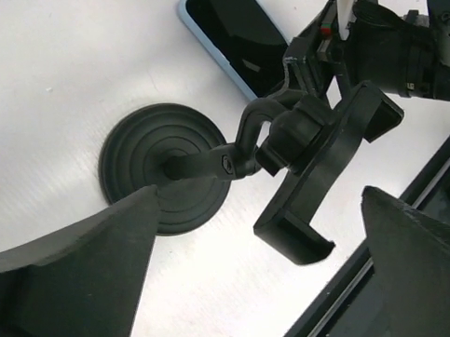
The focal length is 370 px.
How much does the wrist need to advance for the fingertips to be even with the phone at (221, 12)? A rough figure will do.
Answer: 24cm
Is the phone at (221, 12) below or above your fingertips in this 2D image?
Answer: above
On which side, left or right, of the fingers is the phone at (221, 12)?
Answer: left
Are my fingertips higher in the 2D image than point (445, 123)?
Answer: no
